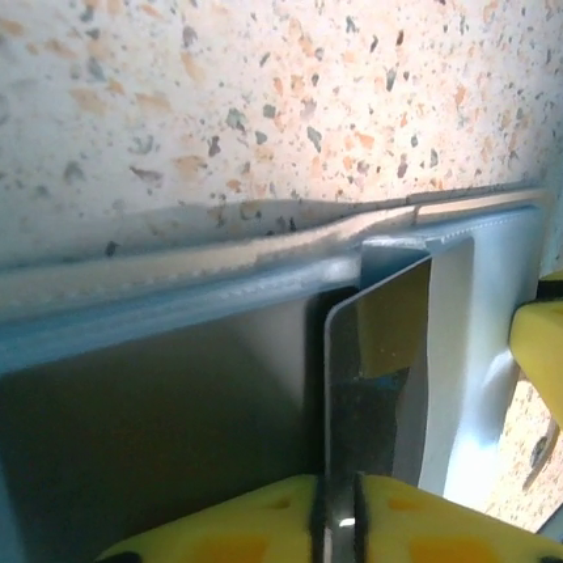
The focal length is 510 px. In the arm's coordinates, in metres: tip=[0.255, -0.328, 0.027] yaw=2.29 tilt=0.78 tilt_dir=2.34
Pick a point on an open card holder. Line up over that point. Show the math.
Open card holder: pixel (138, 434)
Spot straight below the gripper: (313, 480)
Gap right in the picture: about -0.029 m
Gap up in the picture: about 0.026 m
Picture right, in the arm's axes = (cos(yaw), sin(yaw)) = (cos(2.29), sin(2.29)) = (-0.659, 0.752)
Picture up, in the arm's axes = (-sin(yaw), cos(yaw)) = (-0.752, -0.659)
Move = gap right * picture right + gap up * picture up = -0.029 * (-0.659, 0.752) + 0.026 * (-0.752, -0.659) = (0.000, -0.039) m
New position = tip + move = (0.255, -0.328) + (0.000, -0.039) = (0.255, -0.367) m
Length of the move = sqrt(0.000^2 + (-0.039)^2) = 0.039 m
Lined up before the move (within 0.02 m)? 0.039 >= 0.02, so no
